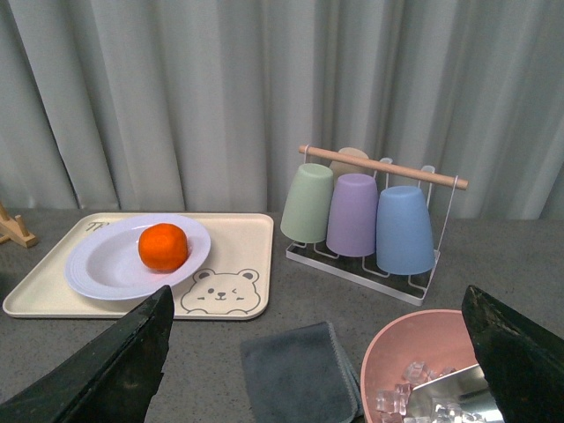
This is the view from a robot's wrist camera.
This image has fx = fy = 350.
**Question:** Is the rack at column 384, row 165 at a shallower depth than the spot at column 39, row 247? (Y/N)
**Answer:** Y.

